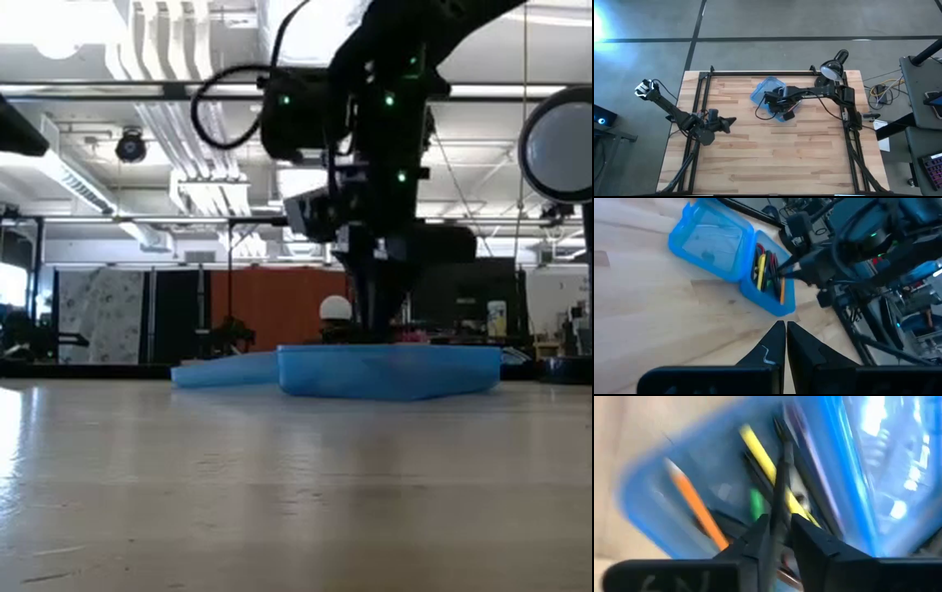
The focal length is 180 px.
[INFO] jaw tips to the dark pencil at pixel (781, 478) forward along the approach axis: 0.04 metres
